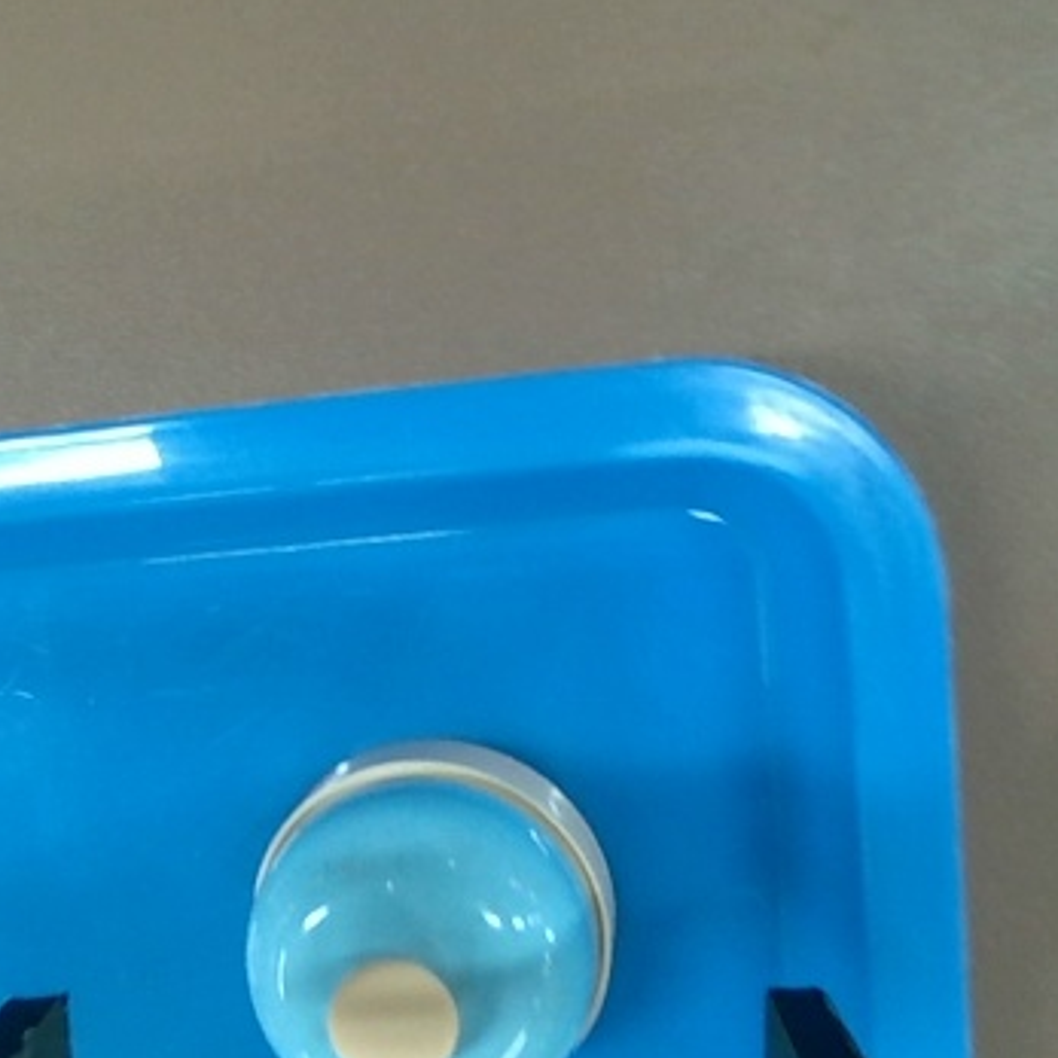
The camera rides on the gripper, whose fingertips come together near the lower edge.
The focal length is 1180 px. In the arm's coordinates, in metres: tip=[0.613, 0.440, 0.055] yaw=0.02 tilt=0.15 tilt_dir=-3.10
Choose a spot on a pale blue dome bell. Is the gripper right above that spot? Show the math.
Pale blue dome bell: at (437, 900)
Where the gripper would land: (433, 978)
Offset right in the picture ≈ -0.001 m
Offset up in the picture ≈ 0.008 m
Picture right, in the arm's axes = (cos(yaw), sin(yaw)) = (cos(0.02), sin(0.02)) = (1.000, 0.020)
Picture up, in the arm's axes = (-sin(yaw), cos(yaw)) = (-0.020, 1.000)
Move = offset right × picture right + offset up × picture up = -0.001 × (1.000, 0.020) + 0.008 × (-0.020, 1.000) = (-0.001, 0.008) m
New position = tip + move = (0.613, 0.440) + (-0.001, 0.008) = (0.612, 0.448) m
Distance to move = √((-0.001)² + 0.008²) = 0.008 m
Lined up (within 0.02 m)? 0.008 < 0.02, so yes
